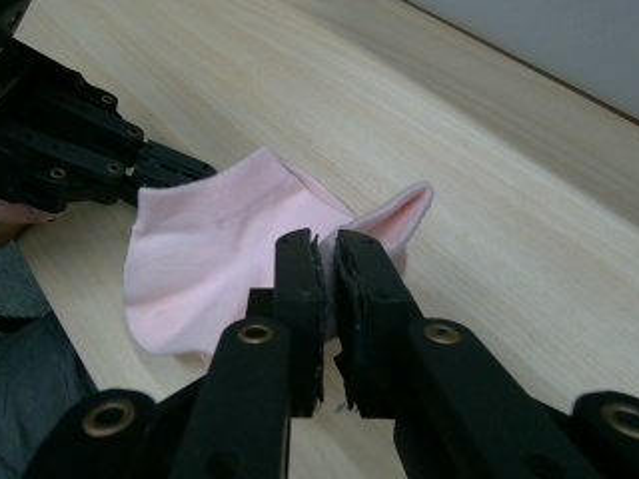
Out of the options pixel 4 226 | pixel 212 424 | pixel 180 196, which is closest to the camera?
pixel 212 424

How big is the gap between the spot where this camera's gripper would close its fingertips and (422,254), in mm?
89

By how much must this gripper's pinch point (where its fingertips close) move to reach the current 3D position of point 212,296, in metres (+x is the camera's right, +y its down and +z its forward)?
(-0.044, 0.017, 0.063)

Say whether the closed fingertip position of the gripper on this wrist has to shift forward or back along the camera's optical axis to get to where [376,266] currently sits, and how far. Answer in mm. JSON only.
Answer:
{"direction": "back", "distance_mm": 27}

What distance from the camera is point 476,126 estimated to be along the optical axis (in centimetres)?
21.4

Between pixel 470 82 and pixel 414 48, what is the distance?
0.04 metres

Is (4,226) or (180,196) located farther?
(4,226)

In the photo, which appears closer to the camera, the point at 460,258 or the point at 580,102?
the point at 460,258

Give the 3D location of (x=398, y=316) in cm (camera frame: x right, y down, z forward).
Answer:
(1.3, 1.3, 7.5)

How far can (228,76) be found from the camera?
0.26 metres

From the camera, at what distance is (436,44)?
0.24 meters

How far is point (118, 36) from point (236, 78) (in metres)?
0.11

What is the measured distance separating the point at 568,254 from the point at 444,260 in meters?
0.05

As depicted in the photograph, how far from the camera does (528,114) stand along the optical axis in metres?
0.21

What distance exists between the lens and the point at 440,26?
24.6cm

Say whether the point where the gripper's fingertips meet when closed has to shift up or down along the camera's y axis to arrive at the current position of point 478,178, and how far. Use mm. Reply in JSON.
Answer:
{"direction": "up", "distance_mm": 34}

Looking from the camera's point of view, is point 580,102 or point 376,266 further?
point 580,102

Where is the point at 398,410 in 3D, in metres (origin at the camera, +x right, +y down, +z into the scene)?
(0.013, 0.029, 0.076)

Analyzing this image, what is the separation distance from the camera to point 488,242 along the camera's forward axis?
18.9 centimetres

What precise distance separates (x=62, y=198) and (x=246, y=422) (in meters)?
0.15

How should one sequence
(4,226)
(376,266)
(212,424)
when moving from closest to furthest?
(212,424)
(376,266)
(4,226)

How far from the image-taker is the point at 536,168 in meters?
0.20

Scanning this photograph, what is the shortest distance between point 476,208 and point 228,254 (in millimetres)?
110

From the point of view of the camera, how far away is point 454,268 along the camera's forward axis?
0.19 metres

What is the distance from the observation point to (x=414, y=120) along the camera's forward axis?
0.22 m

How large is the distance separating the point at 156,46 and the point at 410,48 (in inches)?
6.46

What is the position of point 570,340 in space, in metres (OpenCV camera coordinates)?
(0.093, 0.038, 0.168)
